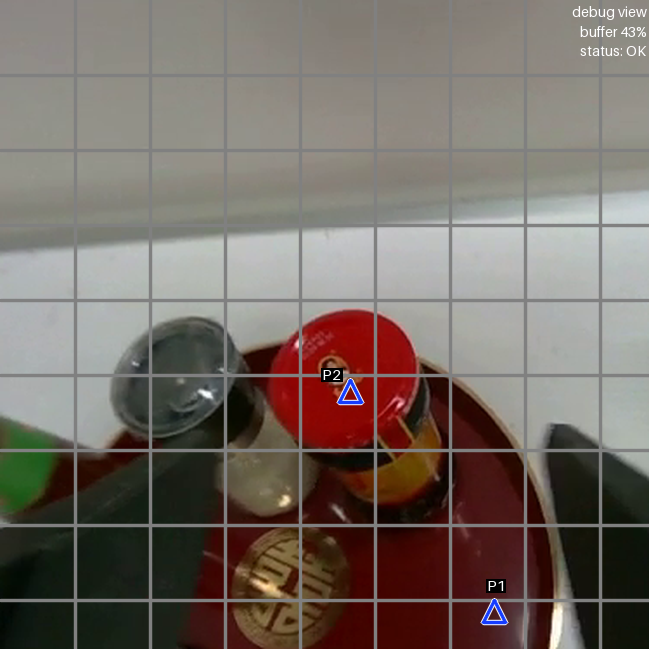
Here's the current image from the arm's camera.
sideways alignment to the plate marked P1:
0.054 meters to the right
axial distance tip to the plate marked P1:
0.045 meters
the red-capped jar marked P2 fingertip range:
0.138 meters
